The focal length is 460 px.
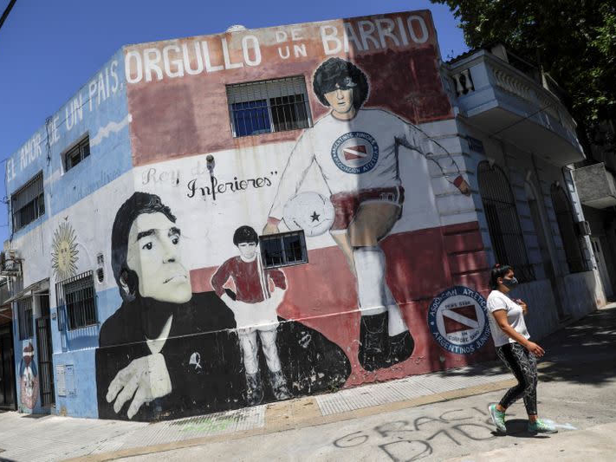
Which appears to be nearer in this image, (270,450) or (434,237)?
(270,450)

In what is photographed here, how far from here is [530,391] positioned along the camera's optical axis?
15.1ft

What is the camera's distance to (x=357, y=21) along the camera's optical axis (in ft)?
32.5

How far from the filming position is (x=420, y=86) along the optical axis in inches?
386

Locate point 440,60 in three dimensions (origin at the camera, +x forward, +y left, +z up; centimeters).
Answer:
(1004, -288, 372)

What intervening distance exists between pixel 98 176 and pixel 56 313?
3.88m

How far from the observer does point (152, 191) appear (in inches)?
362

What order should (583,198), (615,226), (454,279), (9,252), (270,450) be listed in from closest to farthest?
(270,450) < (454,279) < (9,252) < (583,198) < (615,226)

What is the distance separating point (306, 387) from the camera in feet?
28.0

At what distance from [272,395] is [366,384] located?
5.85ft

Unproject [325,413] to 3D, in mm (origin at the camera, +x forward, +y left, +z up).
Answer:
(7191, -270, -2863)

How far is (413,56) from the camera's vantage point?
991cm

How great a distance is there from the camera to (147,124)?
944 cm

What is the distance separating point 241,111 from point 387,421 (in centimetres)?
669

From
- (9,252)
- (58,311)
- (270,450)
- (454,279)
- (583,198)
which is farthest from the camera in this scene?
(583,198)

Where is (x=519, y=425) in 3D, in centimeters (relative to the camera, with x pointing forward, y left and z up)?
(510, -233, -214)

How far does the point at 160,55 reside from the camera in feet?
31.4

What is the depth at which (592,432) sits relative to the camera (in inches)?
181

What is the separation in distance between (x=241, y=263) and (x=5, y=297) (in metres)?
9.89

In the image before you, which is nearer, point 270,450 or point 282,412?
point 270,450

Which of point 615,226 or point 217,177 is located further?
point 615,226

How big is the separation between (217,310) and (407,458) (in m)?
4.99

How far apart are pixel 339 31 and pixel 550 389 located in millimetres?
7811
